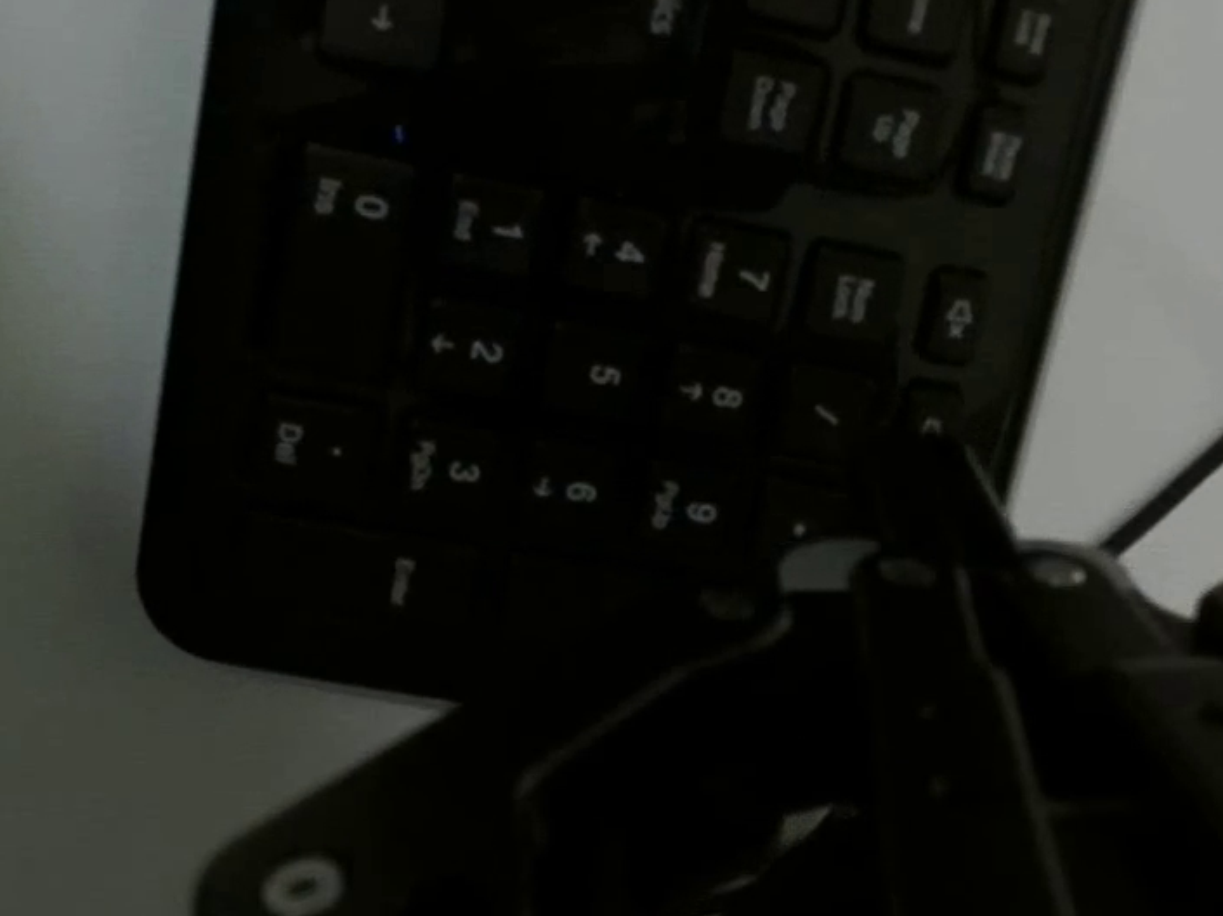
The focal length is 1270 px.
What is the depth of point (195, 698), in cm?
21.5
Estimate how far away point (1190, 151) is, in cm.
23.2
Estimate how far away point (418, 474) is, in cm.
19.8
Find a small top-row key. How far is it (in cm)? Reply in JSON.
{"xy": [930, 406], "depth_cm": 20.6}
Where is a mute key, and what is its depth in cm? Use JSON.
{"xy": [954, 316], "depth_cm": 20.4}
